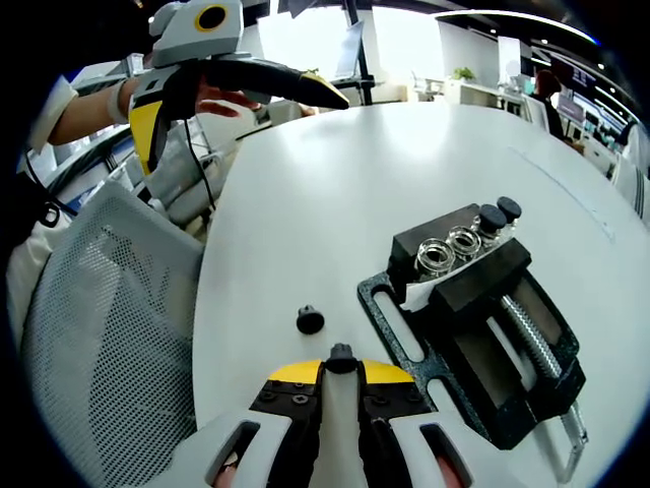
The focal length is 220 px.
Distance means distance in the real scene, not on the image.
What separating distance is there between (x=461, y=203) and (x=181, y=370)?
333 mm

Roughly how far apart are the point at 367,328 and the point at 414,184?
181 millimetres

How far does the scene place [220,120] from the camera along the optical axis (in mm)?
2915

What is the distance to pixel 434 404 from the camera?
0.095 m

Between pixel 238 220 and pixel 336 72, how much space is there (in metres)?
0.911

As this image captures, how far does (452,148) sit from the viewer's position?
295mm

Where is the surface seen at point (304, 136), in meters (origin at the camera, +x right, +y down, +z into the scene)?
(-0.068, -0.268, 0.419)

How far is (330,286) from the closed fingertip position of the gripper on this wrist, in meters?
0.056

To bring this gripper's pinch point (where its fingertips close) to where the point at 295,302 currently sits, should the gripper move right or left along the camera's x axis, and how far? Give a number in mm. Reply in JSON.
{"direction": "left", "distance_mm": 34}

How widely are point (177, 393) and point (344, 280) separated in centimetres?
18.8

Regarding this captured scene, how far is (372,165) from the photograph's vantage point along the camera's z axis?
277 millimetres

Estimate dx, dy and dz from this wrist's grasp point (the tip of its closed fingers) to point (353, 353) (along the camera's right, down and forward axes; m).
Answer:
(0.008, -0.002, 0.002)

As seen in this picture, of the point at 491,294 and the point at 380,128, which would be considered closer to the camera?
the point at 491,294

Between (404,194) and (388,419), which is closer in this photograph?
(388,419)

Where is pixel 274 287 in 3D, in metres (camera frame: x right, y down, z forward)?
(-0.049, 0.024, 0.171)

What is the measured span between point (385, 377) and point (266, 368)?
0.084 metres

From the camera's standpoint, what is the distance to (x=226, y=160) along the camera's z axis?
9.110 ft

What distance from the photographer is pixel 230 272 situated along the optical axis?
189 millimetres

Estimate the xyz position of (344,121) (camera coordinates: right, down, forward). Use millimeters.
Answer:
(25, -342, 462)

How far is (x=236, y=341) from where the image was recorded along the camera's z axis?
14.4cm

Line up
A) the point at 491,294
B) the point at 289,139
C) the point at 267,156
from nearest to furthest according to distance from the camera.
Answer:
1. the point at 491,294
2. the point at 267,156
3. the point at 289,139

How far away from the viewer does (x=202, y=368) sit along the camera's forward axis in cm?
13.0

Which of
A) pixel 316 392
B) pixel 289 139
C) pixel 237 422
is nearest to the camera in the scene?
pixel 237 422

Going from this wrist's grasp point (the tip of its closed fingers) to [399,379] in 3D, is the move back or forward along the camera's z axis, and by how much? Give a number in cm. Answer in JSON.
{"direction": "back", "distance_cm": 4.5}

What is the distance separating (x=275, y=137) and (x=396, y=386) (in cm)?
55.0

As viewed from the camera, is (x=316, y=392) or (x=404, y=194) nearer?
(x=316, y=392)

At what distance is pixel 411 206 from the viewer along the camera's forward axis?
0.680 ft
